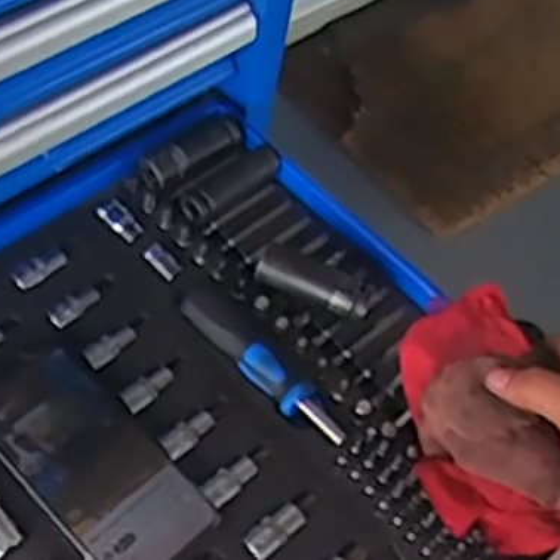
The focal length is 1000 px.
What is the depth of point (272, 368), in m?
0.64
